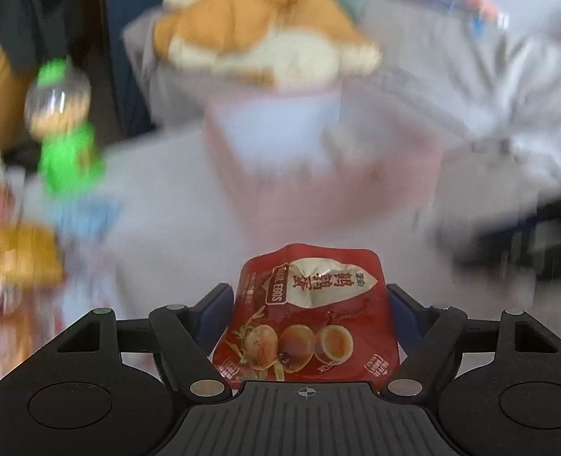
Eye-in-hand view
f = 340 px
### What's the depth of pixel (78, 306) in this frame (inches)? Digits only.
8.3

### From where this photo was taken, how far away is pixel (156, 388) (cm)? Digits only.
6.0

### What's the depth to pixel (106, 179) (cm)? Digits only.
36.9

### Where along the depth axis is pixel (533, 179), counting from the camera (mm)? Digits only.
509

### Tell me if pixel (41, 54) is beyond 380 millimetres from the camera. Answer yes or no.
yes

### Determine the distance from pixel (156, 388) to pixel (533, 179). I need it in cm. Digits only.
69.1

